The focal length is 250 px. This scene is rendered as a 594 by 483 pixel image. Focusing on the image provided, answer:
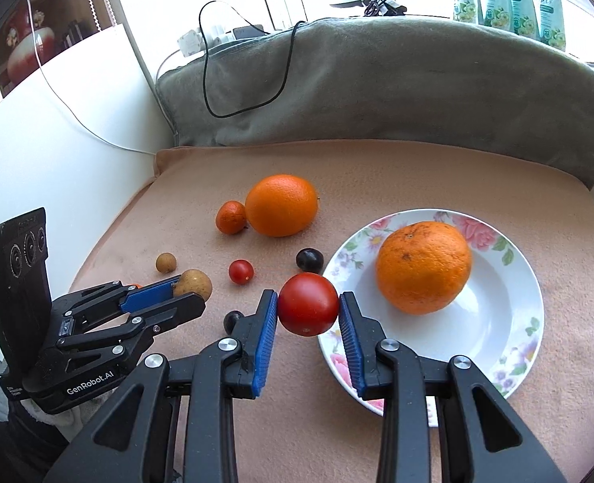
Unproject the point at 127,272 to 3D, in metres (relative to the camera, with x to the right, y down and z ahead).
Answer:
(-0.252, 0.048, 0.302)

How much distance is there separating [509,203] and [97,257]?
649mm

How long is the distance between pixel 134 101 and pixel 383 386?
598 mm

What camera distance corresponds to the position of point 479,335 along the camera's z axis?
5.48 inches

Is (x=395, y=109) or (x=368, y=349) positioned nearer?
(x=368, y=349)

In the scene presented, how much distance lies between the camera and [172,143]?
49.9cm

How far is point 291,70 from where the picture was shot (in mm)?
278

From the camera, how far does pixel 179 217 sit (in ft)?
1.160

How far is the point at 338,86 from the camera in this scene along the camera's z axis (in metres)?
0.262

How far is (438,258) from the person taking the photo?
5.12 inches

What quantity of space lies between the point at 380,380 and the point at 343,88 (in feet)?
1.013

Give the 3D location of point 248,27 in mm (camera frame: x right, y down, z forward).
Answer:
(-90, -372, 304)

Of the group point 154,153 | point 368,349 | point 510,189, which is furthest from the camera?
point 154,153

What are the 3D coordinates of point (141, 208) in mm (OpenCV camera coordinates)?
(-310, -64, 416)

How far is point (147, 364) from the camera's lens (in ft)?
0.208

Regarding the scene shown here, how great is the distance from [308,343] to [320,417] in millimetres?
61

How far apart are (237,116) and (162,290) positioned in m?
0.327

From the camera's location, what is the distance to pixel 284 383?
0.543ft

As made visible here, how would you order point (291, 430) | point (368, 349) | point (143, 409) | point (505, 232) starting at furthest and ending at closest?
point (505, 232) > point (291, 430) > point (368, 349) > point (143, 409)

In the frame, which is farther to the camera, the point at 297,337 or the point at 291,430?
the point at 297,337

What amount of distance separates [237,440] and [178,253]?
9.35 inches

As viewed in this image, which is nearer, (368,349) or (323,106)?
(368,349)

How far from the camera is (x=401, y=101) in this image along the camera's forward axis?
0.826 feet
